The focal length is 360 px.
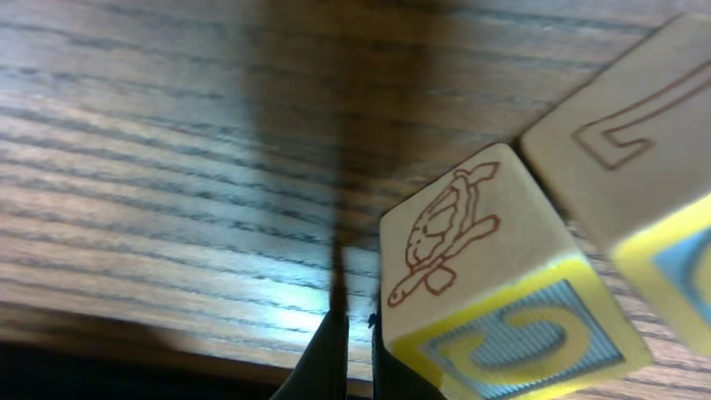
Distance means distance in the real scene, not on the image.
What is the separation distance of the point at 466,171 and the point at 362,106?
0.074 ft

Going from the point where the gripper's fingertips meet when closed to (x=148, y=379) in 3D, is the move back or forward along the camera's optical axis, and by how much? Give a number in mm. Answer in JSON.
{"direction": "forward", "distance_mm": 20}

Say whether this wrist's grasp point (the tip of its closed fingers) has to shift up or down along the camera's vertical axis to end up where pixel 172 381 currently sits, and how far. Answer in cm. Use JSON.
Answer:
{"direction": "down", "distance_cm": 2.5}

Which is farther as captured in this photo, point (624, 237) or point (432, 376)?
point (432, 376)

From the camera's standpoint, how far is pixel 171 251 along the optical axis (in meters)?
0.084

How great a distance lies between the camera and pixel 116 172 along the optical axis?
0.072 meters

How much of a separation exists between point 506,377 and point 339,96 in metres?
0.059

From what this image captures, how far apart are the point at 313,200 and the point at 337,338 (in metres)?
0.030

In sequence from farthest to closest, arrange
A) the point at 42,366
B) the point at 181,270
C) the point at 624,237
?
the point at 42,366
the point at 181,270
the point at 624,237

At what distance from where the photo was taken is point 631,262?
0.141ft

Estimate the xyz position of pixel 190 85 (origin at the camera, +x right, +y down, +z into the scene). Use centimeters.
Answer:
(-2.8, -2.0, 6.1)

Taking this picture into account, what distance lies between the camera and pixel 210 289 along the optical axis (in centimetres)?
9.1

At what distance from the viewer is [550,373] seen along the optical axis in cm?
6.5

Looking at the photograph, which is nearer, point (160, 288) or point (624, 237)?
point (624, 237)

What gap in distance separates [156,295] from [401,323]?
0.222 feet

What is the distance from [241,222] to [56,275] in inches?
2.13

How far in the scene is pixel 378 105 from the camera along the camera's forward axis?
62mm

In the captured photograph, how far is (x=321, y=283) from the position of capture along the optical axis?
88 millimetres

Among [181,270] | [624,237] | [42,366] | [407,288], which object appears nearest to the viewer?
[624,237]

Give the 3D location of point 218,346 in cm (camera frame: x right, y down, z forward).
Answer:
(-4.0, 4.2, 10.5)

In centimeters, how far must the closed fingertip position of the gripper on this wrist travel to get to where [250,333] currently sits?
3.0

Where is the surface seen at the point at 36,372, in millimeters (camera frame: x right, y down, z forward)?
(-99, 53, 111)

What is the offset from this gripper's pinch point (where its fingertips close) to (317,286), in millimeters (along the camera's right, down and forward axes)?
(-9, -13, -6)

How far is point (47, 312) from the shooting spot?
0.099 m

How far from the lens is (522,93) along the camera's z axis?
60 millimetres

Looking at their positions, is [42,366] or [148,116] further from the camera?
[42,366]
